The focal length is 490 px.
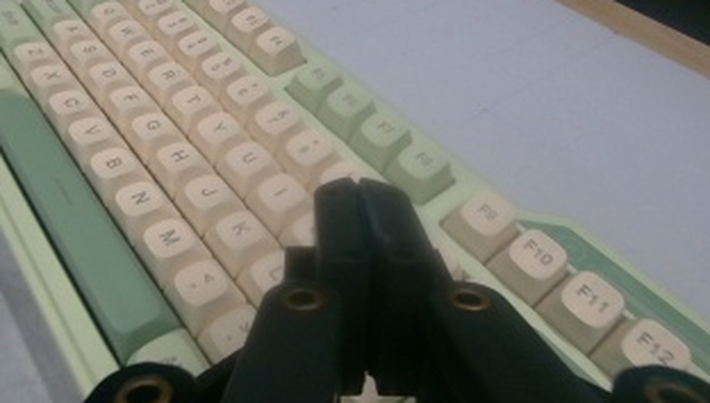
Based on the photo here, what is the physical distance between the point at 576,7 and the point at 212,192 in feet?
1.172

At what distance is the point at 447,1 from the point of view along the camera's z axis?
33.9 cm

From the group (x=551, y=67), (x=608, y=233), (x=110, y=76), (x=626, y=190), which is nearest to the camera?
(x=110, y=76)

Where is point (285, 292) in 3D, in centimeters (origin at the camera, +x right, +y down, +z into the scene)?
(-1.1, 1.4, 7.4)

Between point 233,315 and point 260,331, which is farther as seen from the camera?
point 233,315

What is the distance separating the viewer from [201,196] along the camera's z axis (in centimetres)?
15.3

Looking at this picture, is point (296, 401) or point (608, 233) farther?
point (608, 233)

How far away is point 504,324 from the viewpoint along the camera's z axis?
0.069 metres

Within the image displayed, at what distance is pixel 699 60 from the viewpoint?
1.242 ft

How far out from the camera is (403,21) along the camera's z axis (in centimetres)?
31.1

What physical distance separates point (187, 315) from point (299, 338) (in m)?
0.076

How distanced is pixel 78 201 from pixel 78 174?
0.050 feet

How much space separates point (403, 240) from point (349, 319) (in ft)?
0.054

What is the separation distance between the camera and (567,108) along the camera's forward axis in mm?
277

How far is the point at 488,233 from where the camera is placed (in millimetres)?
155

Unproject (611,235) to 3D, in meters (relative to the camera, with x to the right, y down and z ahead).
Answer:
(0.108, 0.015, 0.218)

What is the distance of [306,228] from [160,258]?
0.044 metres

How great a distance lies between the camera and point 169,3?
0.216m

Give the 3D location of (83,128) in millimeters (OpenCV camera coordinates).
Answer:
(-95, -26, 164)

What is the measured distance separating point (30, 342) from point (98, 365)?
0.038 m

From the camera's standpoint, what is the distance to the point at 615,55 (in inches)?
12.73

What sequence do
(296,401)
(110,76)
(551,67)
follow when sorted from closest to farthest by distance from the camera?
(296,401)
(110,76)
(551,67)
